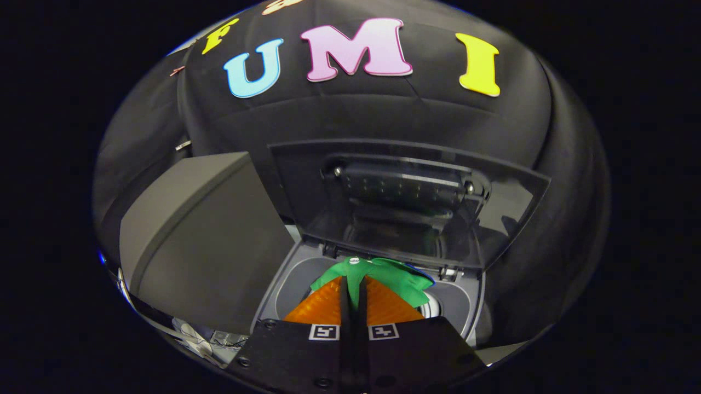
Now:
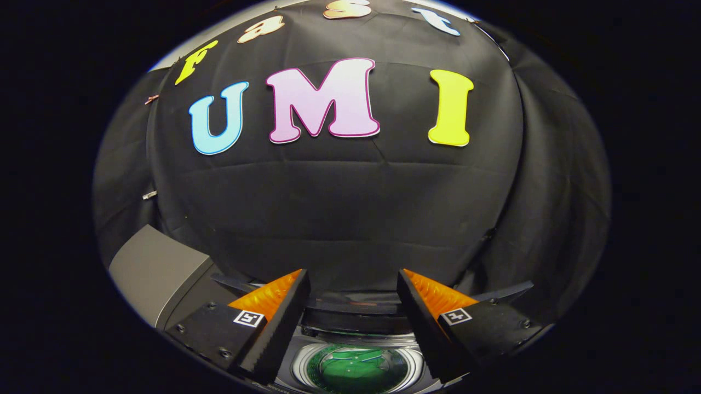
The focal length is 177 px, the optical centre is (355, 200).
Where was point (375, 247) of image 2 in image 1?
hidden
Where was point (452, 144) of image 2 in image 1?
[484, 92]
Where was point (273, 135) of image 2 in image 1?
[310, 75]
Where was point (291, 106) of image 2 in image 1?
[327, 52]
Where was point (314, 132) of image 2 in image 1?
[350, 71]
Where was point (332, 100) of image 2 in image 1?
[366, 47]
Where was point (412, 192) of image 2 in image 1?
[443, 130]
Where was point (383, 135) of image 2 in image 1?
[415, 76]
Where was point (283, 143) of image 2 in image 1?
[320, 81]
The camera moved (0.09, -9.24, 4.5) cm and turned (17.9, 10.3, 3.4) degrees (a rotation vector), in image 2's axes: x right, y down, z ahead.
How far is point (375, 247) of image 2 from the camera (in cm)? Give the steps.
Match in image 1: hidden, so can't triangulate
Estimated depth ≈ 72.7 cm
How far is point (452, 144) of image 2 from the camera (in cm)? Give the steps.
Match in image 1: (484, 92)
Lens distortion: too large to triangulate
Estimated depth ≈ 52.1 cm
